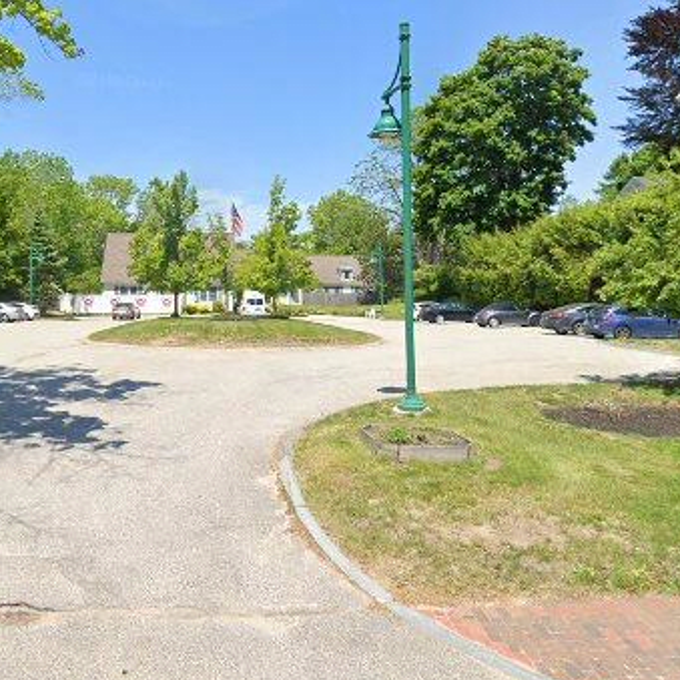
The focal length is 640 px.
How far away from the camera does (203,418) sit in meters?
11.1

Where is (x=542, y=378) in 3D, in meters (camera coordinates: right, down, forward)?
(4.70, 0.83, 16.93)

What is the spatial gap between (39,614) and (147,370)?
12.8 meters

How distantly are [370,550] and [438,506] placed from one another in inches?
48.0

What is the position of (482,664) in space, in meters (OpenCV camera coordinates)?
(0.84, 2.04, 4.51)

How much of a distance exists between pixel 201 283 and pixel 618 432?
2348 cm

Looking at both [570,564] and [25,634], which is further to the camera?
[570,564]

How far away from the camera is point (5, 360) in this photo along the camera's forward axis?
58.9 ft

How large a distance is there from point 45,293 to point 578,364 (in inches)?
1852

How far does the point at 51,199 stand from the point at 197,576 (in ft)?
219

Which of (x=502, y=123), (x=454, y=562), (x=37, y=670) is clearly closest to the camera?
(x=37, y=670)

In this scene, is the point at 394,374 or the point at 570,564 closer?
the point at 570,564

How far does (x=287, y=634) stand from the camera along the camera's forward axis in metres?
4.61

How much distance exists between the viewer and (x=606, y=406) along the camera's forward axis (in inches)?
520

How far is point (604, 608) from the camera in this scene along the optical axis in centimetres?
534

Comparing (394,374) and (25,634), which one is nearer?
(25,634)

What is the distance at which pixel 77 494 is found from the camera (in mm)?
6979

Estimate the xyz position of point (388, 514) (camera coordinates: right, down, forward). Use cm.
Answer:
(39, 169, 667)

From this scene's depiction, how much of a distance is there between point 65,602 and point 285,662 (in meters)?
1.77

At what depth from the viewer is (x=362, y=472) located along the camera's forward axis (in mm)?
7814

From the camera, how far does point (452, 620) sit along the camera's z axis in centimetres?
500

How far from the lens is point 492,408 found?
12258 mm

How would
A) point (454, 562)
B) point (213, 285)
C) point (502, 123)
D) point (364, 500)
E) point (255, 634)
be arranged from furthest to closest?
1. point (502, 123)
2. point (213, 285)
3. point (364, 500)
4. point (454, 562)
5. point (255, 634)
